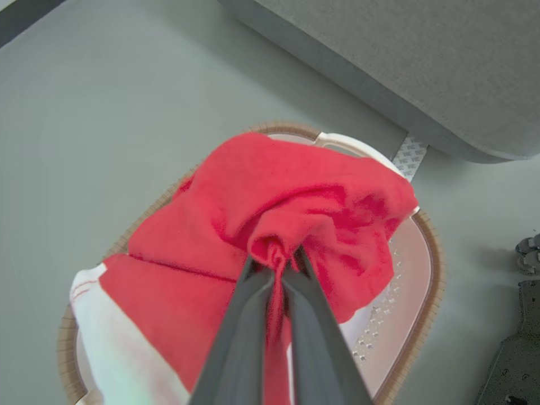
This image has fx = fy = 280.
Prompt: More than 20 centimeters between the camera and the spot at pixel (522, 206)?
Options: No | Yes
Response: Yes

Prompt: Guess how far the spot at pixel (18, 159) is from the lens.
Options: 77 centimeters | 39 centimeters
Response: 39 centimeters

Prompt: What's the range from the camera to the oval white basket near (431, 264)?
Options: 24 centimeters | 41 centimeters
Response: 24 centimeters

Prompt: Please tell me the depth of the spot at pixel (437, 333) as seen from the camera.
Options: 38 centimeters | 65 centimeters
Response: 38 centimeters

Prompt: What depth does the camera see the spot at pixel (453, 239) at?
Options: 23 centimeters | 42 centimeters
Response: 42 centimeters

